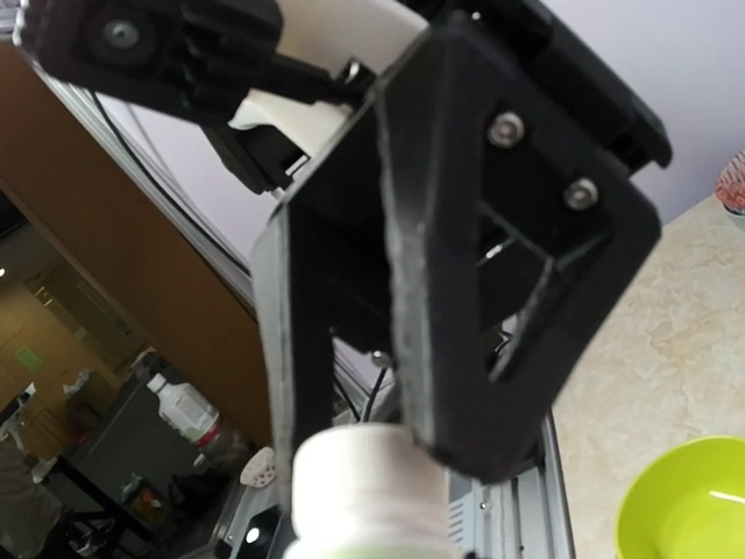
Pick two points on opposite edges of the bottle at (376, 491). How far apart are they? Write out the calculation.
Actual size ≈ 2.5 cm
Opposite edges: (292, 491), (447, 491)
Size in pixels = 447 - 292 = 155 px
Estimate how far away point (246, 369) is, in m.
1.04
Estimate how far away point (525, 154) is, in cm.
11.0
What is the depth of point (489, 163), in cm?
11.2
